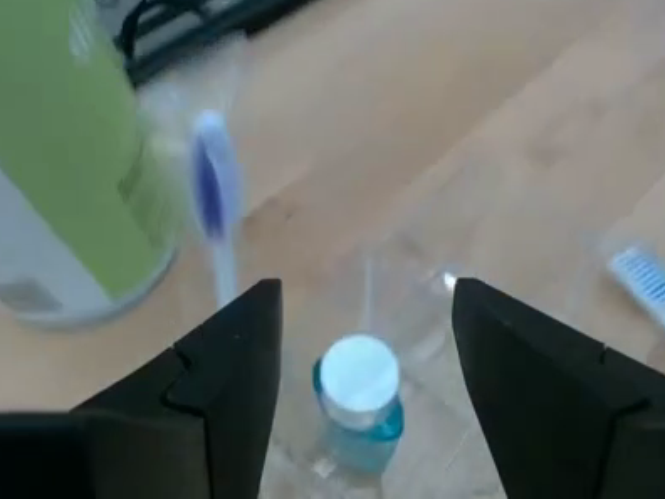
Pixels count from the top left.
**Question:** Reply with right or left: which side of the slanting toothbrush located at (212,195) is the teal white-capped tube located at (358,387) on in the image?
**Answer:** right

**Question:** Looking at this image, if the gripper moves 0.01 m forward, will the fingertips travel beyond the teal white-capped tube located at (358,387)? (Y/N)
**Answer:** N

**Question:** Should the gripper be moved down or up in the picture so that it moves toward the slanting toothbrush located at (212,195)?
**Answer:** up

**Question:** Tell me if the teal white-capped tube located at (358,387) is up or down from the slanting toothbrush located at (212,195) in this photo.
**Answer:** down

